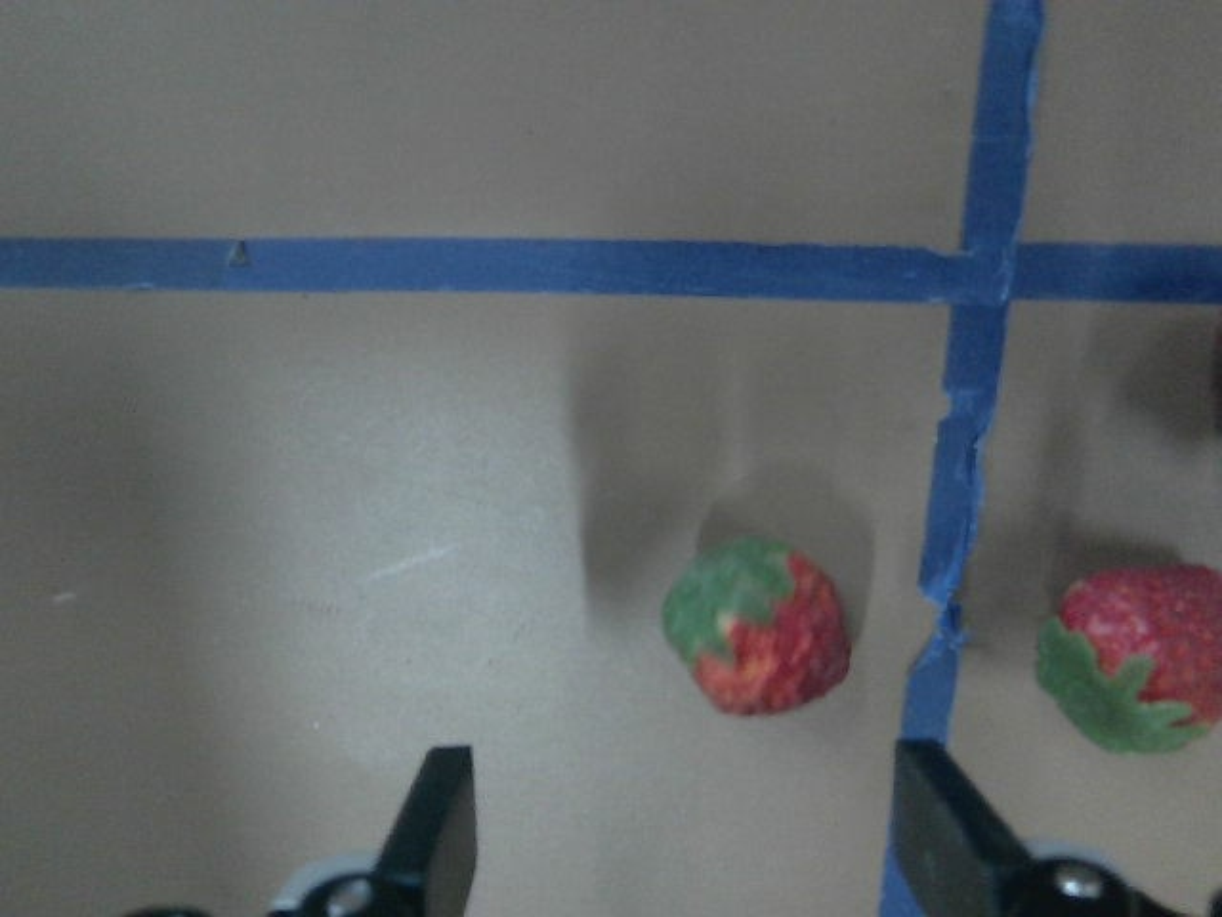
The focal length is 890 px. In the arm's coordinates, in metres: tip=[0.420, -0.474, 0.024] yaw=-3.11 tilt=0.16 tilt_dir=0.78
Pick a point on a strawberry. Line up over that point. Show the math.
Strawberry: at (753, 619)
Going straight down, the gripper lands at: (687, 714)
Gap right in the image: about 0.013 m
Gap up in the image: about 0.032 m
Image right, in the arm's axes = (cos(yaw), sin(yaw)) = (cos(-3.11), sin(-3.11)) = (-1.000, -0.032)
Image up, in the arm's axes = (-sin(yaw), cos(yaw)) = (0.032, -1.000)
Move = gap right * image right + gap up * image up = 0.013 * (-1.000, -0.032) + 0.032 * (0.032, -1.000) = (-0.012, -0.032) m
Target = tip + move = (0.420, -0.474) + (-0.012, -0.032) = (0.408, -0.506) m
Length of the move = sqrt((-0.012)^2 + (-0.032)^2) = 0.034 m
Lined up already (within 0.02 m)? 0.034 >= 0.02, so no
